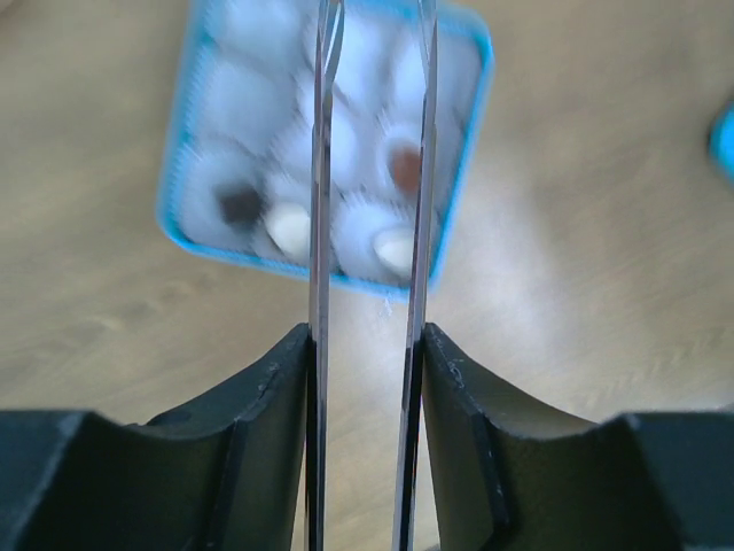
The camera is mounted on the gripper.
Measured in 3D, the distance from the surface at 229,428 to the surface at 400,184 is 11.4 in.
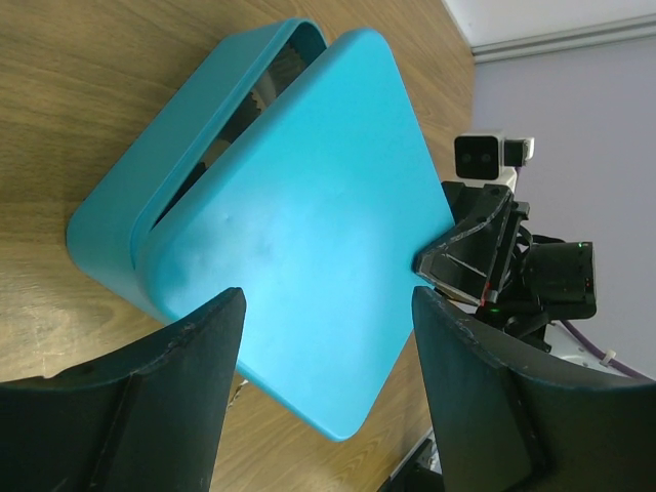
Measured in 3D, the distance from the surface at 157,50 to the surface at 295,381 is 7.6 in.
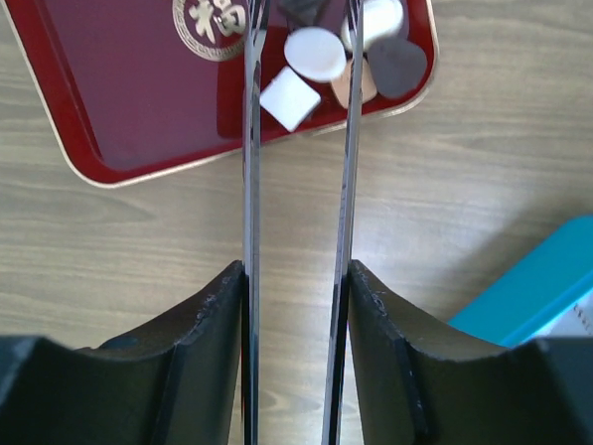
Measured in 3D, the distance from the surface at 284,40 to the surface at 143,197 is 5.7 in.
